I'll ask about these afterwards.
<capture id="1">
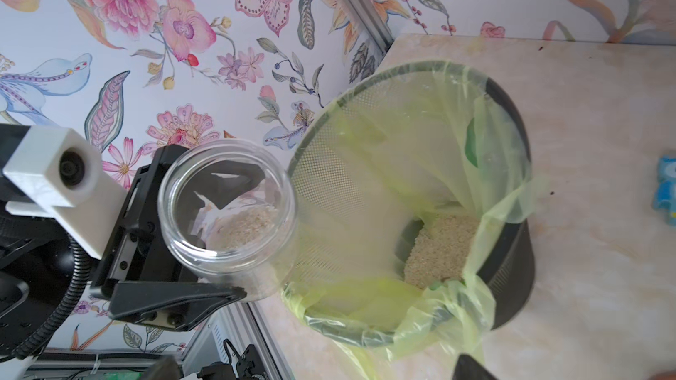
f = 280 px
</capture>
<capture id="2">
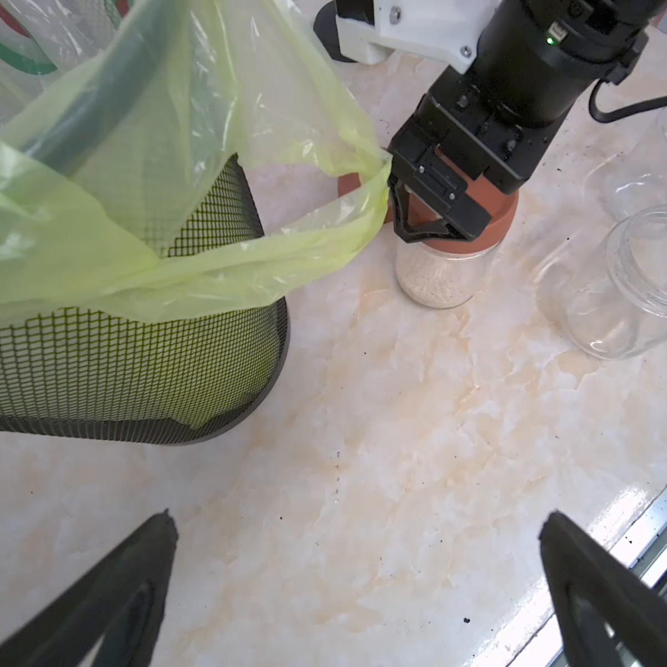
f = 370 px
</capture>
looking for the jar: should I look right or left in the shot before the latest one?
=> left
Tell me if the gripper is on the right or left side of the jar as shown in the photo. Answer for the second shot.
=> left
